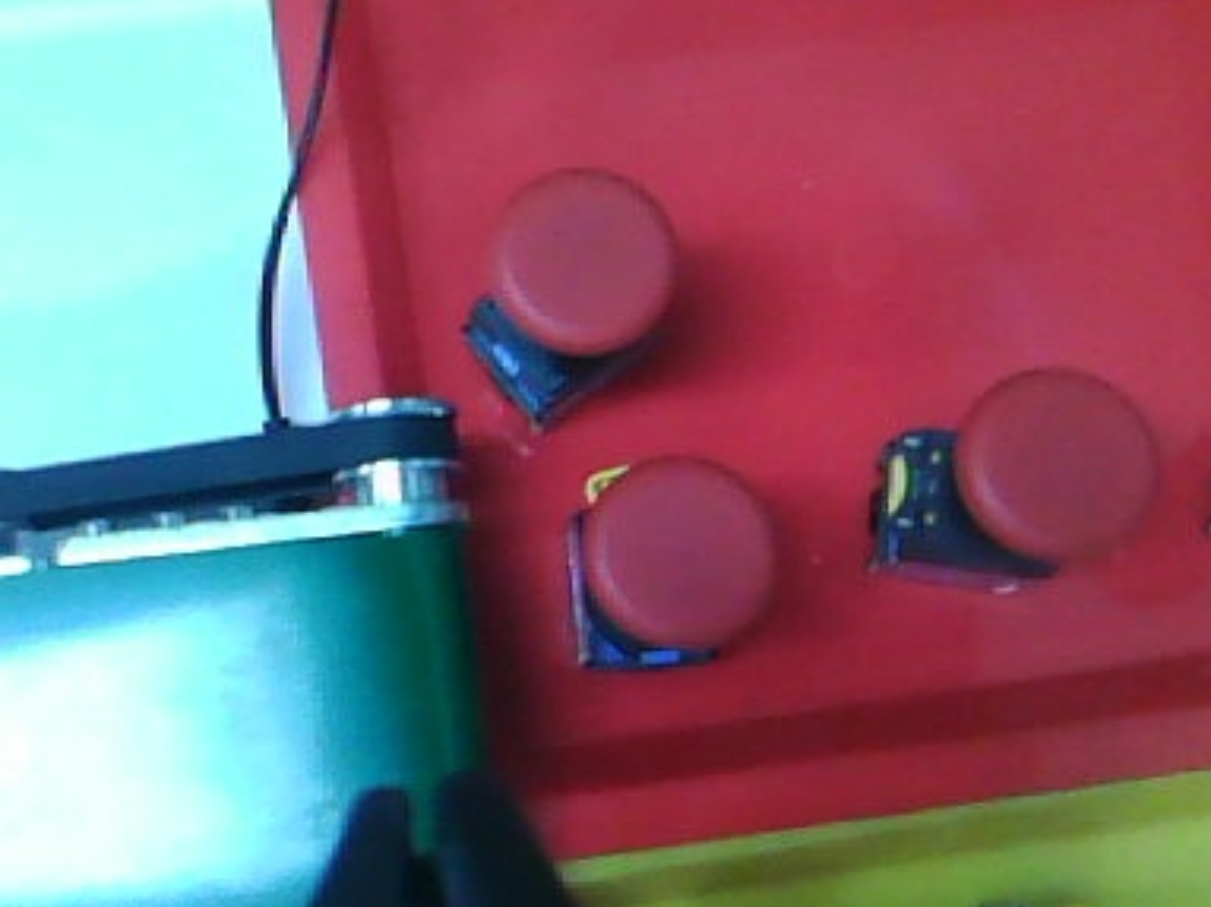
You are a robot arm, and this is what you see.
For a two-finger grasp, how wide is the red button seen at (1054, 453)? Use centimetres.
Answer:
About 3.7 cm.
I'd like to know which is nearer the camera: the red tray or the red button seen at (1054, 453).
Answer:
Pretty sure it's the red button.
